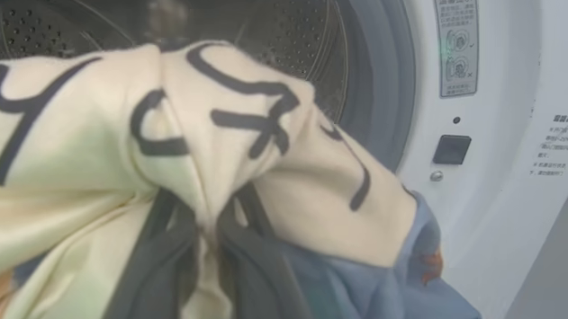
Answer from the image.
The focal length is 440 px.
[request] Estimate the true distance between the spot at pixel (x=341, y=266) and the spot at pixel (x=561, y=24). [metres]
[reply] 0.243 m.
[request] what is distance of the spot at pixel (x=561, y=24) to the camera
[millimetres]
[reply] 272 mm.
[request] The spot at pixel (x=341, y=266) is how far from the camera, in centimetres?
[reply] 10.9 cm.
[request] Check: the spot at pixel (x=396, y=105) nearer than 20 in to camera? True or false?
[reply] True.
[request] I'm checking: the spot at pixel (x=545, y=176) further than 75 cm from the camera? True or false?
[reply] False.
